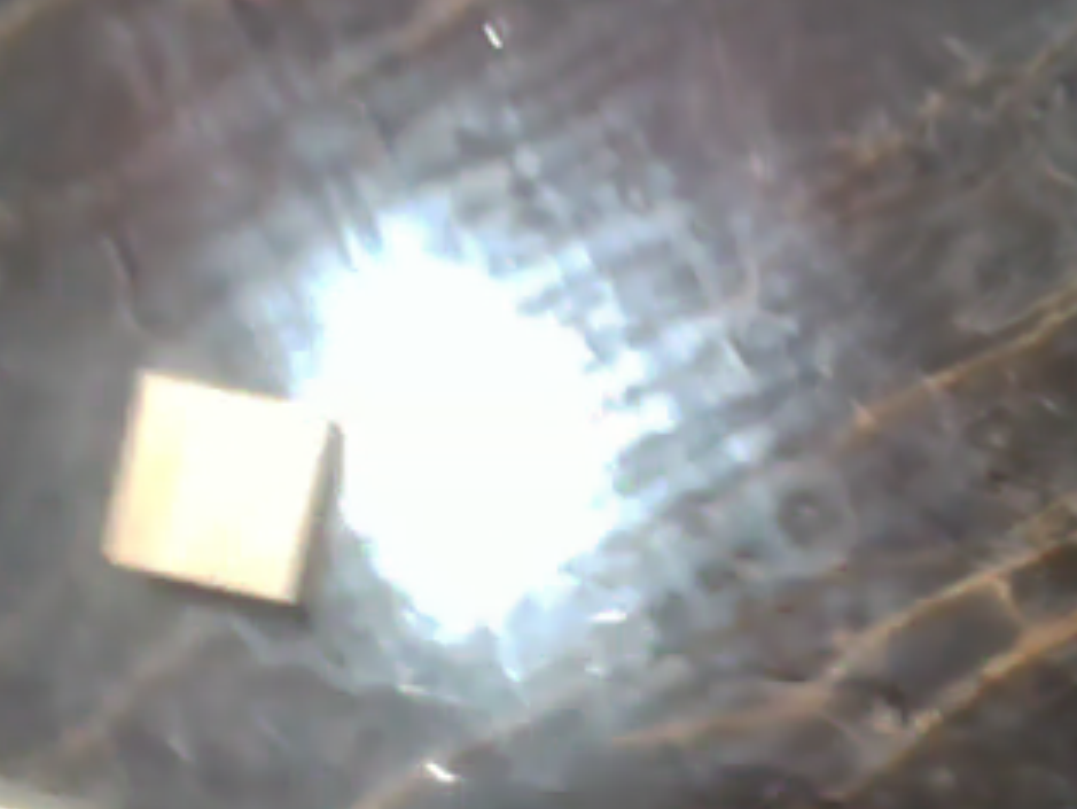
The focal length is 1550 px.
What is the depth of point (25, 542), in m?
0.269
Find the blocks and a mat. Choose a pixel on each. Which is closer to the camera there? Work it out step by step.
Blocks: at (221, 487), depth ≈ 23.9 cm
Mat: at (972, 318), depth ≈ 26.4 cm
Depths: 23.9 < 26.4
Closer to the camera: blocks
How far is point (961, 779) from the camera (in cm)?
26.1
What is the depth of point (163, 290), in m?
0.270
